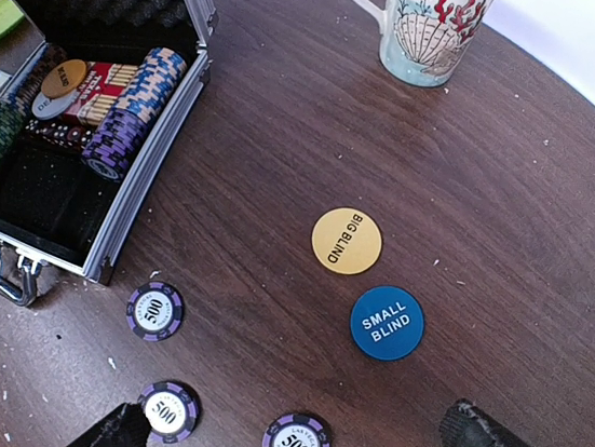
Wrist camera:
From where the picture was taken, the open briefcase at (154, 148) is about 0.249 m away.
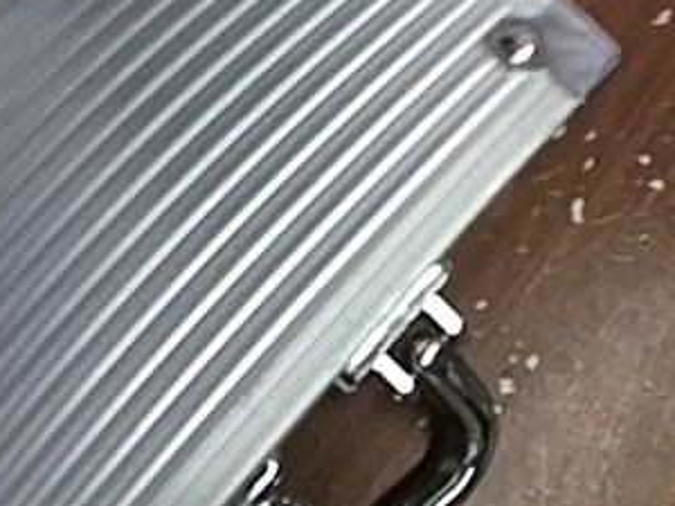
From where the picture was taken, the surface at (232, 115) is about 0.110 m away.
